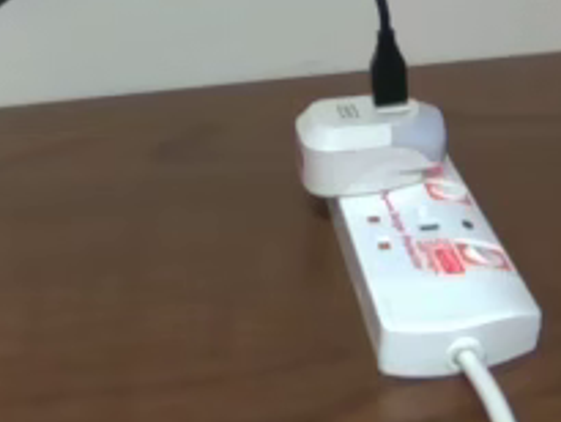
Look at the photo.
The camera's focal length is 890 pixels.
When the spot at x=228, y=100 and the spot at x=36, y=379 are compared by camera distance, the farther is the spot at x=228, y=100.
The estimated depth of the spot at x=190, y=311 from the camera is 387 millimetres.
From where the picture was taken, the spot at x=532, y=86 is about 591 millimetres away.
